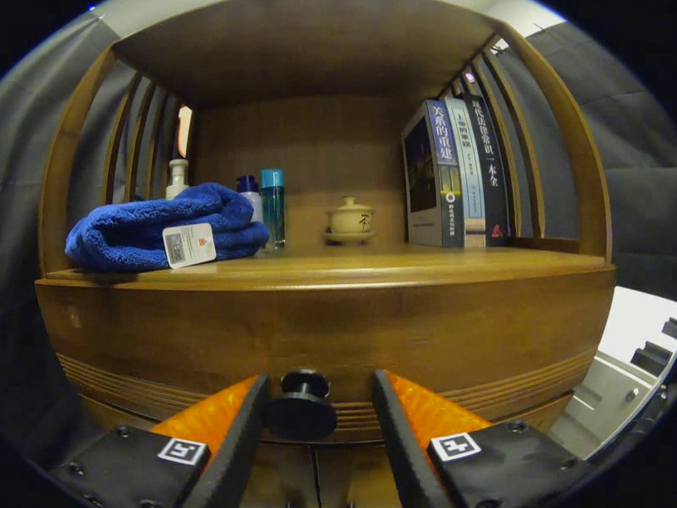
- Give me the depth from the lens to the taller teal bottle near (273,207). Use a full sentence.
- The distance from the camera to the taller teal bottle near (273,207) is 41.9 centimetres.
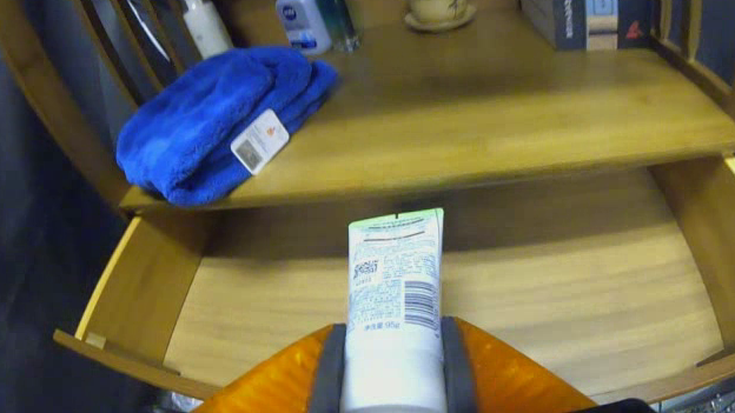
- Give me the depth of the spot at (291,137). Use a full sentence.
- The distance from the camera to the spot at (291,137) is 32.5 centimetres.
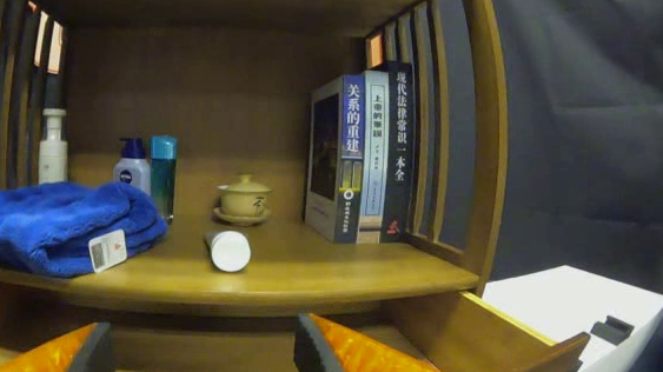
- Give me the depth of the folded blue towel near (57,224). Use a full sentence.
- The distance from the camera to the folded blue towel near (57,224) is 24.5 centimetres.
